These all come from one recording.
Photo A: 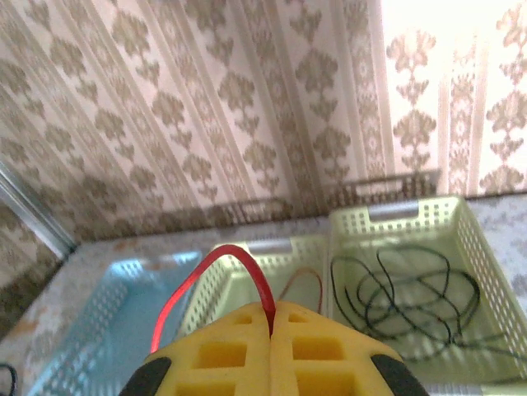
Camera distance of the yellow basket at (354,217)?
0.554 meters.
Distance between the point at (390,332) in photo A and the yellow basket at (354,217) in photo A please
0.189 meters.
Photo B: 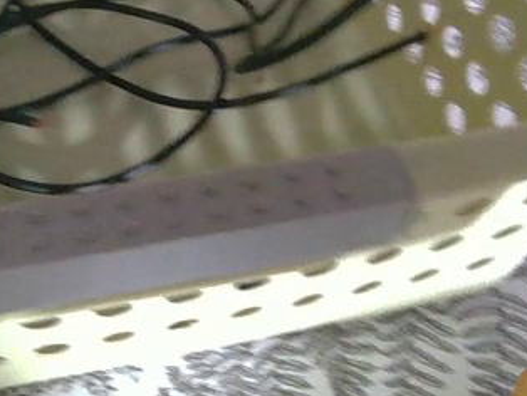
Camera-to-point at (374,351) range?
0.176 meters.
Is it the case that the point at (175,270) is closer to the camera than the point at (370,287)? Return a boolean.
True
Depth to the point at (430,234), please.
0.133 meters.
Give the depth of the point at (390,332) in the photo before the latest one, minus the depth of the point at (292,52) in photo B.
0.223 meters.
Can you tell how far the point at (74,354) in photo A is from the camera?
0.521 meters.
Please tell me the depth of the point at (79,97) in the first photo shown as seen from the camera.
0.621 meters.
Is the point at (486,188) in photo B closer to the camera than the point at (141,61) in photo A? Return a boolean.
True
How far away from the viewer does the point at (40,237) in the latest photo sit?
0.090 meters.
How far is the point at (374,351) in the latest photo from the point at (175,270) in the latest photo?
0.092 meters.
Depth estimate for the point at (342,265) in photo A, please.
0.552 meters.
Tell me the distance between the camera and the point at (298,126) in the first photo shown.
0.581 meters.
